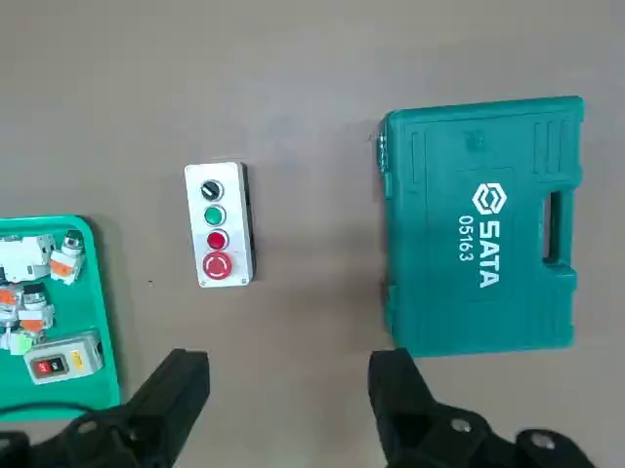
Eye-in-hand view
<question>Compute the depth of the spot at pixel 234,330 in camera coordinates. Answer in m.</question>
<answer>0.611 m</answer>
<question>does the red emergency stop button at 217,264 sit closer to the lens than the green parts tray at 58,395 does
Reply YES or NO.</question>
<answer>YES</answer>
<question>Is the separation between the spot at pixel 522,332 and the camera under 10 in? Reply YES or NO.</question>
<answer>NO</answer>
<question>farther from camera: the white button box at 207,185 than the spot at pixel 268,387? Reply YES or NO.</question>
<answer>NO</answer>
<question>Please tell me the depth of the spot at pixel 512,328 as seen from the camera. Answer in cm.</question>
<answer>52.4 cm</answer>
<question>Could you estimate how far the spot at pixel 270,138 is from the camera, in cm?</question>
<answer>55.3 cm</answer>
